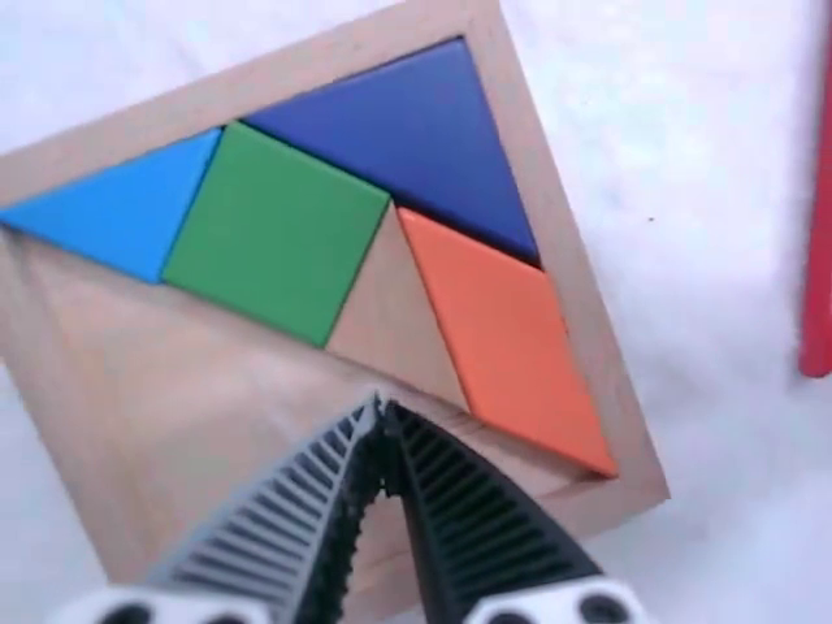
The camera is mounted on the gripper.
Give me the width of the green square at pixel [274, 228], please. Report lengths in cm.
3.5 cm

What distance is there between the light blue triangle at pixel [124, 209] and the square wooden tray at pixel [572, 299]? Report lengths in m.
0.095 m

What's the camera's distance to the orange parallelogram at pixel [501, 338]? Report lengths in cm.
12.7 cm

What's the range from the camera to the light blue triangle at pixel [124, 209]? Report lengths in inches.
4.7 in

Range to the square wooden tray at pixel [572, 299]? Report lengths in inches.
5.1 in

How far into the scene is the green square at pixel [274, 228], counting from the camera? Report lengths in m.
0.121 m

